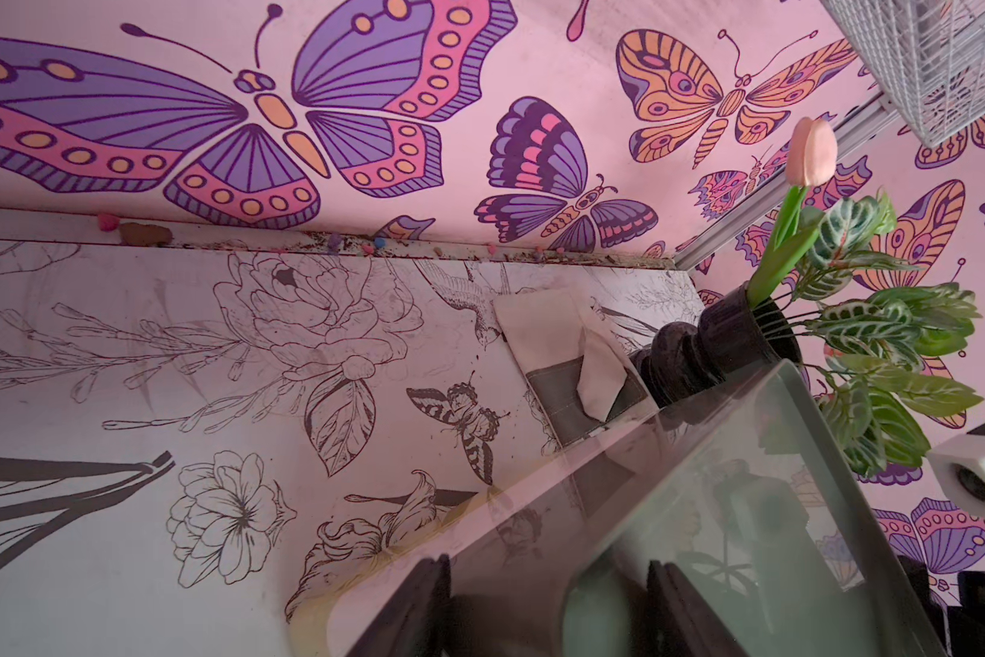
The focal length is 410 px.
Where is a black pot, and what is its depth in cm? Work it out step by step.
Location: (691, 358)
Edge pixels: (647, 388), (783, 317)
Size in the image = √((783 - 647)² + (388 - 317)²) = 153 px
Physical size ≈ 14.8 cm
Distance = focal length × physical size / size in the image = 410 × 14.8 / 153 = 39.7 cm
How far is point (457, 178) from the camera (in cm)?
36.8
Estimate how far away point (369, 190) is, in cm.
33.4
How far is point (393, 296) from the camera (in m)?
0.35
